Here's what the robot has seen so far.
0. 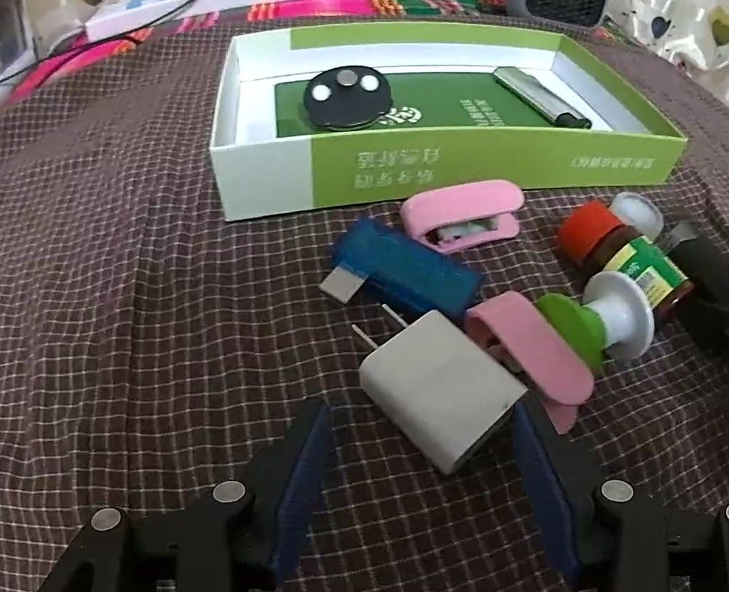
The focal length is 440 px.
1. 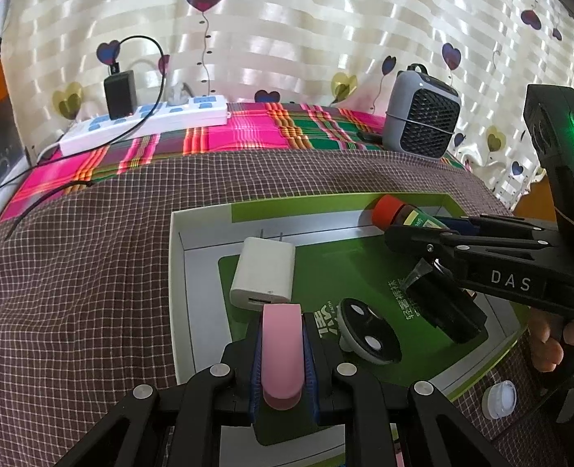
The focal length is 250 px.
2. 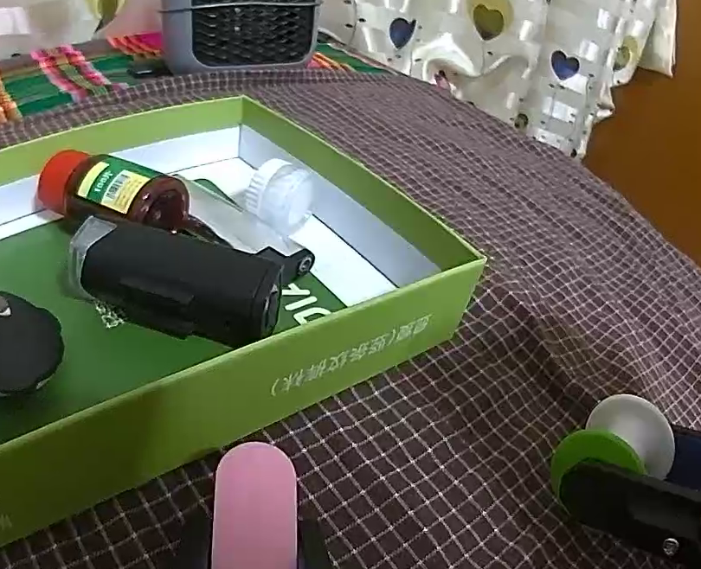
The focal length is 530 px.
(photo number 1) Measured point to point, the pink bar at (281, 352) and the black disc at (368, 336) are 1.8 inches apart.
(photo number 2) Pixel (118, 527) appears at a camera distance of 4.3 inches.
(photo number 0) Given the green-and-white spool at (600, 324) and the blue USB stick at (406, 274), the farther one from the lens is the blue USB stick.
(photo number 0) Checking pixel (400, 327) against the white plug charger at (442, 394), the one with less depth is the white plug charger at (442, 394).
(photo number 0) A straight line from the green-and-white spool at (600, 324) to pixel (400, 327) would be 2.7 inches long.
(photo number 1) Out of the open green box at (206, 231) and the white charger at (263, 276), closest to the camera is the white charger.
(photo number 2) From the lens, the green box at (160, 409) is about 4.1 inches away.
